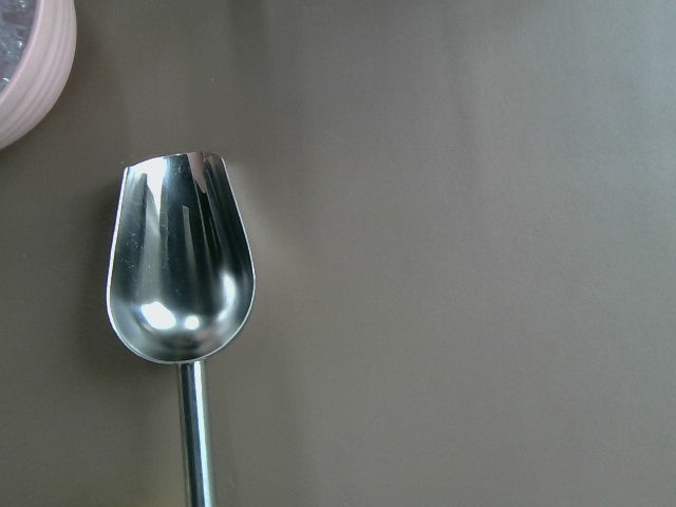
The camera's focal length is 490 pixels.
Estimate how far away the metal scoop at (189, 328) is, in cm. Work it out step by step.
Actual span ≈ 8.2 cm
Opposite edges: (109, 318), (237, 334)
Span in pixels = √((237 − 109)² + (334 − 318)²) = 129 px
Depth = focal length × actual span ÷ span in pixels = 490 × 8.2 ÷ 129 = 31.1 cm
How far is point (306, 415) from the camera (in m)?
0.35
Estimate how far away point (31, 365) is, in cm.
35.4
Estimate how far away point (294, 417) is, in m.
0.35
